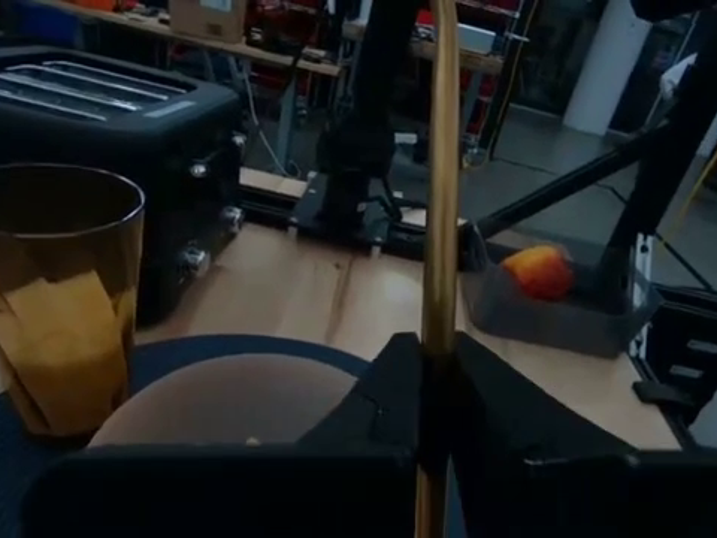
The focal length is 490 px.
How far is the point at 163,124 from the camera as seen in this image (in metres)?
0.382

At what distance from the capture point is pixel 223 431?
1.050 feet

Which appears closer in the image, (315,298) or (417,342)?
(417,342)

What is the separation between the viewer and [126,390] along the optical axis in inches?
13.37

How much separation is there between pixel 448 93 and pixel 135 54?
3321 mm

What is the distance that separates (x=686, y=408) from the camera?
1.507 ft

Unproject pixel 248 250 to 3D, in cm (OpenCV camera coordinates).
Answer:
(-12.6, -2.1, 57.2)

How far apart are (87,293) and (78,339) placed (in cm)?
3.1

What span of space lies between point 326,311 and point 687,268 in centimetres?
316.2

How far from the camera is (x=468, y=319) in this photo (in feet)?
1.753

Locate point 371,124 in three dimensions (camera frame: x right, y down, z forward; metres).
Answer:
(0.015, -0.164, 0.552)

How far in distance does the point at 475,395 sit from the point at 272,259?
50.5 cm

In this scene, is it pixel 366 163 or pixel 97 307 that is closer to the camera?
pixel 97 307

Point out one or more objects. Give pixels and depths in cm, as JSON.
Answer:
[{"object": "amber tumbler", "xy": [39, 301], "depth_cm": 25.2}]

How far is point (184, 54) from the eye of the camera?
3.385 meters

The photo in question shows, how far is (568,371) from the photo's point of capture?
48.5 cm

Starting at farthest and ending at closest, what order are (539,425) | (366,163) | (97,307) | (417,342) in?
(366,163), (97,307), (417,342), (539,425)

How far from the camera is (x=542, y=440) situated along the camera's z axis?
5.9cm
